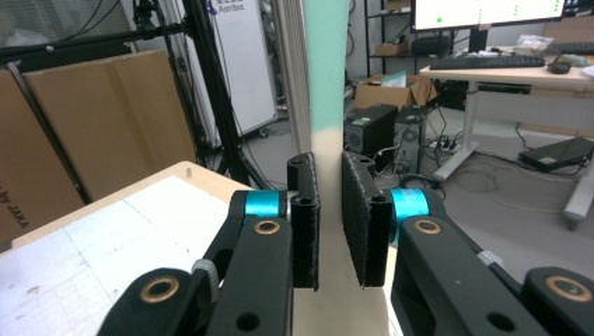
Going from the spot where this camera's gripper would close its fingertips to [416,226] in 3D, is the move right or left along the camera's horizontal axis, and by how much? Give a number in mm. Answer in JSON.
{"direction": "right", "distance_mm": 18}

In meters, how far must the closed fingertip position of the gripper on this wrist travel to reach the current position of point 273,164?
2.18

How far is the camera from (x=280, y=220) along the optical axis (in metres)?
0.07

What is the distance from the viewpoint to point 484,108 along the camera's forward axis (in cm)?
172.9

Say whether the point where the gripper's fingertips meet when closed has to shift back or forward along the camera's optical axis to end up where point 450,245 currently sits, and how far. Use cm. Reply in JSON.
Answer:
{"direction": "back", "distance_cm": 5.1}

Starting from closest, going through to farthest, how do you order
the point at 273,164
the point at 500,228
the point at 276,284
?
the point at 276,284, the point at 500,228, the point at 273,164

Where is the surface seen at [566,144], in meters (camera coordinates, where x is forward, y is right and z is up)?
(1.777, 1.588, 0.133)

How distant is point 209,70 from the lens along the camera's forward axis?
1.50m

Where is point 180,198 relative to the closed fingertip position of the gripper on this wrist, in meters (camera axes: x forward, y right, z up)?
(0.591, -0.279, -0.065)

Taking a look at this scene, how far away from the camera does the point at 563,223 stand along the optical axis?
1318mm

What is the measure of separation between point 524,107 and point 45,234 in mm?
2024

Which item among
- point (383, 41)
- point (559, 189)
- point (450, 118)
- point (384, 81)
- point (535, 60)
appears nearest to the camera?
point (535, 60)

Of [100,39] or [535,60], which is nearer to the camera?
[535,60]

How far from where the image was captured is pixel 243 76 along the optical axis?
95.08 inches

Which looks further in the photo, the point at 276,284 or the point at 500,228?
the point at 500,228

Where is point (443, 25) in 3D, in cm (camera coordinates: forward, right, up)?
(148.5, 72.1, 69.6)

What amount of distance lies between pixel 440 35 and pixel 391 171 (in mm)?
1550

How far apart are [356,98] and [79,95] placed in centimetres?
207.9

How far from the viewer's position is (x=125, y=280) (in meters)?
0.49

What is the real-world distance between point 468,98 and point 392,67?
5.481 feet

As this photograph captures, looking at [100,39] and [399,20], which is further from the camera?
[399,20]

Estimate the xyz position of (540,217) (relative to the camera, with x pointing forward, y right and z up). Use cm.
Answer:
(136.5, 110.0, -22.8)

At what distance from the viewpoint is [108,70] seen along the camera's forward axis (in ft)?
5.79

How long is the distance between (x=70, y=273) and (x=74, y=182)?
161.0 cm

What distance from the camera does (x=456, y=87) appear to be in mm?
2563

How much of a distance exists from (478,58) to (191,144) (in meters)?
1.85

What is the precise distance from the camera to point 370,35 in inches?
125.20
